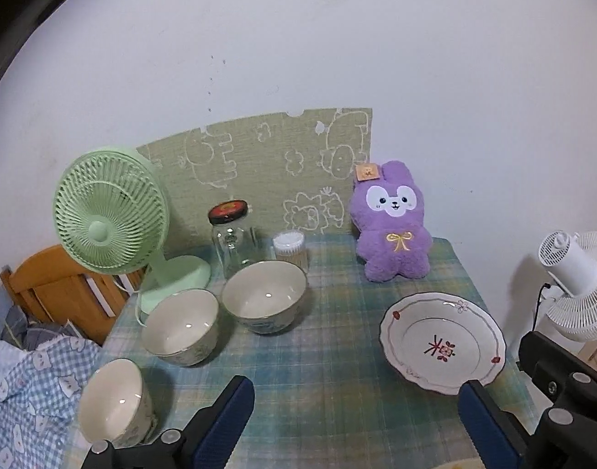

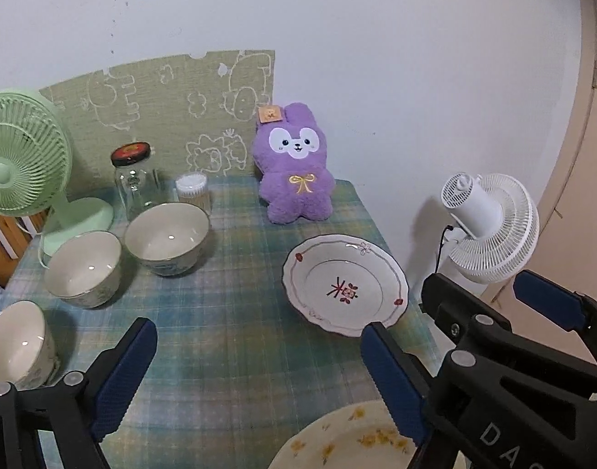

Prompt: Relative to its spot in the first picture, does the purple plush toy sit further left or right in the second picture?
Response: Left.

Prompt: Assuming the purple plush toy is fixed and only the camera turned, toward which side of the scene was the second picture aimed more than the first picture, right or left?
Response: Right.

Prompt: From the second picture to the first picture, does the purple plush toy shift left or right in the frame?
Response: Right.

